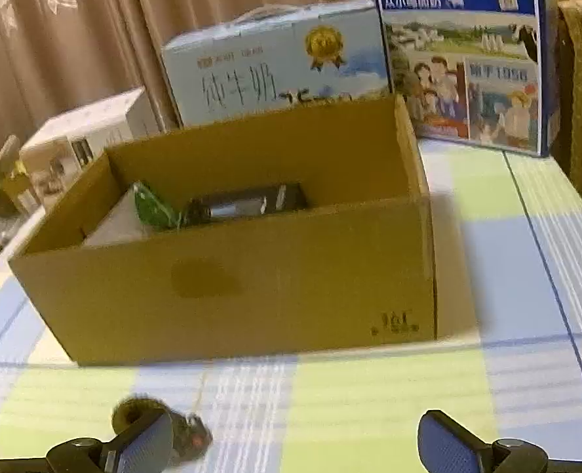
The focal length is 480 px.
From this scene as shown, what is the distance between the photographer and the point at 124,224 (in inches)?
19.50

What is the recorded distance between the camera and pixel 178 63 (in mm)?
590

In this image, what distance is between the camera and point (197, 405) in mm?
366

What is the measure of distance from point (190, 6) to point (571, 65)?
123.6 centimetres

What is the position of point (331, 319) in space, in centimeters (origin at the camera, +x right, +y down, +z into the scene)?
(3.1, 6.1, 36.3)

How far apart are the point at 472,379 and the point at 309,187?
0.285m

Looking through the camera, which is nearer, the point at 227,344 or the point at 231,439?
the point at 231,439

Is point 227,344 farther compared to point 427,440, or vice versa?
point 227,344

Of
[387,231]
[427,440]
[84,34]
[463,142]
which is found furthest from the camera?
[84,34]

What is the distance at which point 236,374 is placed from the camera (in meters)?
0.386

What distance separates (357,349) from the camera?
381 mm

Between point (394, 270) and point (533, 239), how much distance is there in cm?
20.7

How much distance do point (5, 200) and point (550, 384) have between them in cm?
132.3

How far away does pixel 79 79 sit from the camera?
62.15 inches

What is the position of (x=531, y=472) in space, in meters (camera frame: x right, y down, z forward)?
(0.044, 0.042, 0.074)

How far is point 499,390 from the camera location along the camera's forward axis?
0.317 meters

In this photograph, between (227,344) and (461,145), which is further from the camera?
(461,145)

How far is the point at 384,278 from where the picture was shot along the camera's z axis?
336 millimetres

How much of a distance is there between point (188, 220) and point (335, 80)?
0.846 ft

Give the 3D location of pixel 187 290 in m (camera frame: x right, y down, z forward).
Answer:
(-0.077, 0.039, 0.360)

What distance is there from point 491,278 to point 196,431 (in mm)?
284

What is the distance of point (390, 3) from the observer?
587mm

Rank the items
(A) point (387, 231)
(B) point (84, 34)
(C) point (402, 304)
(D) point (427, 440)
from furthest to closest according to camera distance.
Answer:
(B) point (84, 34), (C) point (402, 304), (A) point (387, 231), (D) point (427, 440)
